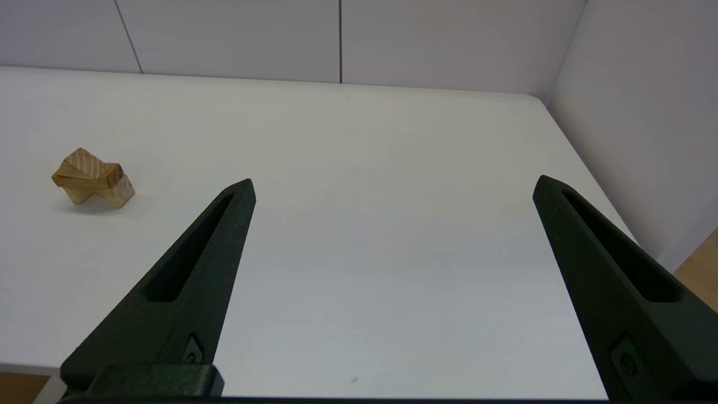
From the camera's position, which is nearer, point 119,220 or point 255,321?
point 255,321

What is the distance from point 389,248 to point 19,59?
2.688 ft

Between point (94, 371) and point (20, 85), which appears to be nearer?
point (94, 371)

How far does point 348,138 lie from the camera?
0.540 meters

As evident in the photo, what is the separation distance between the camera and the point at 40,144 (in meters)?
0.510

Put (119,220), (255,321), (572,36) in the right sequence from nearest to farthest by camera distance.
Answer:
1. (255,321)
2. (119,220)
3. (572,36)

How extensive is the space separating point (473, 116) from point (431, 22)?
6.75 inches

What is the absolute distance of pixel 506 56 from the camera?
0.608 m

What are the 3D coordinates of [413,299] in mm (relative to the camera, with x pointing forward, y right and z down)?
(339, 82, 79)

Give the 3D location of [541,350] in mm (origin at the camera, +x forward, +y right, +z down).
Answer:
(301, 187, 117)

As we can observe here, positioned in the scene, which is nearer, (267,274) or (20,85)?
(267,274)

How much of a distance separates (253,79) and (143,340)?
2.229ft

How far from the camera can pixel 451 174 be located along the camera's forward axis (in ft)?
1.586

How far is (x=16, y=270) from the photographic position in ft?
1.137

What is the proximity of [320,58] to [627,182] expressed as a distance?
0.504 m

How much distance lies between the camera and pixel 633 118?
17.43 inches

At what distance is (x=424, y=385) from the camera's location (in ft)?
0.919

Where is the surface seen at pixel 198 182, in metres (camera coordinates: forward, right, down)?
(0.455, -0.161, -0.041)

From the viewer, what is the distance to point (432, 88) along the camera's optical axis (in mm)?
660

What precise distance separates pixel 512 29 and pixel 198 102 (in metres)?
0.544

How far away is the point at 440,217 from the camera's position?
0.421 meters

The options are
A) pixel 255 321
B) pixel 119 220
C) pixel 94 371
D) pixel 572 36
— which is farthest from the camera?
pixel 572 36

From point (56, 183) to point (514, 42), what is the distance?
71.0cm
